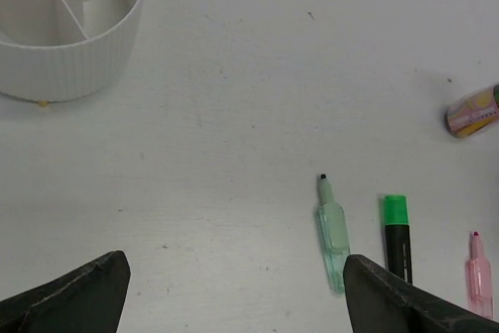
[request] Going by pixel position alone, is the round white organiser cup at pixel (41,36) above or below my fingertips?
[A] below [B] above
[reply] [B]
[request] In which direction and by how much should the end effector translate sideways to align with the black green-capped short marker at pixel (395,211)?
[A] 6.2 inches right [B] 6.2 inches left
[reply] [A]
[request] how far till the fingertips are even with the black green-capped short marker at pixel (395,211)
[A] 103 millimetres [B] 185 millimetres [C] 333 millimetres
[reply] [B]
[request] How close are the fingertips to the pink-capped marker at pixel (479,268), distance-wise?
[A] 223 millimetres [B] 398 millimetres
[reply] [B]
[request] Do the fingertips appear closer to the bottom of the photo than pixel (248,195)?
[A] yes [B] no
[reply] [A]
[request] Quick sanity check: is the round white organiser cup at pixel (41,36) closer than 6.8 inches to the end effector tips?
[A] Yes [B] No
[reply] [B]
